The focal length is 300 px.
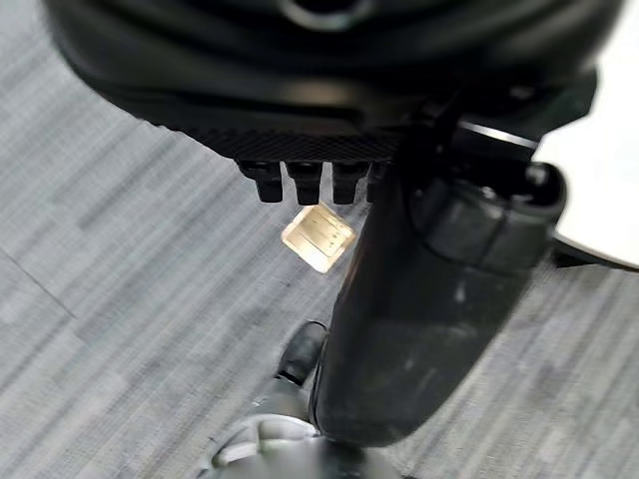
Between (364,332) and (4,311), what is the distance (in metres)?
0.79

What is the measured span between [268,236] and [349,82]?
1.914 feet

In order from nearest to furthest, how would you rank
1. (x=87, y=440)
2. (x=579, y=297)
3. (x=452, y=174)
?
(x=452, y=174) < (x=87, y=440) < (x=579, y=297)

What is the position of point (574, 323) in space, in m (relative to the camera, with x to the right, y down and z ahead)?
(0.521, 0.162, 0.661)

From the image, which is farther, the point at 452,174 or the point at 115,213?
the point at 115,213

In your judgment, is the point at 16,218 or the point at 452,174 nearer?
the point at 452,174

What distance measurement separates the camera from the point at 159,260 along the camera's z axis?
588 mm

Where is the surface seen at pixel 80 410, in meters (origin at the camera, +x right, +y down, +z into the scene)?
(-0.460, 0.292, 0.544)

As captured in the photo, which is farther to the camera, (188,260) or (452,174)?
(188,260)

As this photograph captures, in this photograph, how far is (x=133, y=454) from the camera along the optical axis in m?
0.54

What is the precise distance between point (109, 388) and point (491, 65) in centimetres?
72.5

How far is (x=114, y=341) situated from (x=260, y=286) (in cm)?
28.1

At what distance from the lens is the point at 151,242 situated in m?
0.59

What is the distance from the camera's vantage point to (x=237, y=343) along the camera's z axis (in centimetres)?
58.3

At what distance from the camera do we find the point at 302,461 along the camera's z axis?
0.13m

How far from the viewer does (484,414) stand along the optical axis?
614mm

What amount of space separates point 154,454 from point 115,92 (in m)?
0.70

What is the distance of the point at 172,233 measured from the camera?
23.47 inches

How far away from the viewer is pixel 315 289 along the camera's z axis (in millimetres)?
610

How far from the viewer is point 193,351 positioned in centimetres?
57.3

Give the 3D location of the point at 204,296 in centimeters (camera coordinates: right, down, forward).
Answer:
(-25.3, 9.2, 58.8)

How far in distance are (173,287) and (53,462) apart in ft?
1.20

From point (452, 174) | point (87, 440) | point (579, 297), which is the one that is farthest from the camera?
point (579, 297)
